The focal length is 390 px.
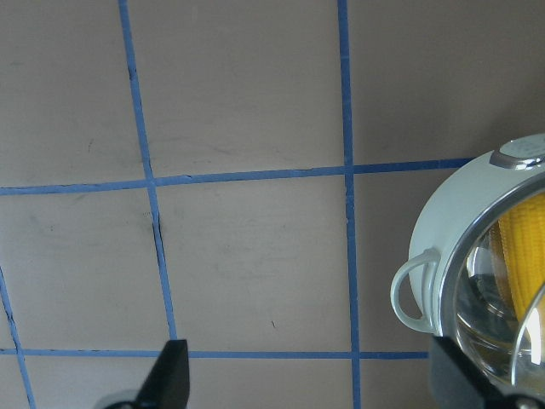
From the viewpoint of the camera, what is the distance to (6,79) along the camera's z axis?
0.477 m

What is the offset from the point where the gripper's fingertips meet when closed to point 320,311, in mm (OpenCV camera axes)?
(44, 76, 332)

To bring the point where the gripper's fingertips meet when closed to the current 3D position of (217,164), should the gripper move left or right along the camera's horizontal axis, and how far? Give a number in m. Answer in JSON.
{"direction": "left", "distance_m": 0.081}

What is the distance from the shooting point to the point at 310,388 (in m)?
0.521

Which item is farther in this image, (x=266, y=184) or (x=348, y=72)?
(x=266, y=184)

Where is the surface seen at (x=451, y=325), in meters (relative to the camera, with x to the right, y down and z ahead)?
(0.148, 0.103, 0.331)

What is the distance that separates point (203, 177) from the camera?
0.473 meters

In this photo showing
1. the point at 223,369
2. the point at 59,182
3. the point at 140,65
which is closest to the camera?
the point at 140,65

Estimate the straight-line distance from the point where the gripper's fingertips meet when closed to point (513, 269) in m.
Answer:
0.297

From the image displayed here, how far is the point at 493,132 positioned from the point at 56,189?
52.2cm

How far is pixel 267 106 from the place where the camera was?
44.3cm

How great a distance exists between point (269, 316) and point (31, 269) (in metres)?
0.332

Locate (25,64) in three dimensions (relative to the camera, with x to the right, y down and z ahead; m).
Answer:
(-0.301, -0.167, 0.469)

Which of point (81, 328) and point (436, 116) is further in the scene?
point (81, 328)

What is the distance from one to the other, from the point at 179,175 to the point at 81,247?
17.2cm

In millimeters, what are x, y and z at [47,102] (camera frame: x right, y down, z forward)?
(-278, -123, 477)

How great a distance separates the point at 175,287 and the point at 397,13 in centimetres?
41.2

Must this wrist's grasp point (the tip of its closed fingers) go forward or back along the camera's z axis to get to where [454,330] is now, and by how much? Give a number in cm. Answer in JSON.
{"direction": "forward", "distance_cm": 17.1}

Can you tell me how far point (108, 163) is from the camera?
48.4 centimetres

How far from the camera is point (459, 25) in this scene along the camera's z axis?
0.399m

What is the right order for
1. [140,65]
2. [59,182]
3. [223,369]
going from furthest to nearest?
[223,369], [59,182], [140,65]

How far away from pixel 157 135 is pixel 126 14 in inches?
5.37

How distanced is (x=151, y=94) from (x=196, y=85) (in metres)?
0.056

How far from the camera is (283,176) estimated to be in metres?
0.459

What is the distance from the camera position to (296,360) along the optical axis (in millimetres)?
514

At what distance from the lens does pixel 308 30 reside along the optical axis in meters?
0.419
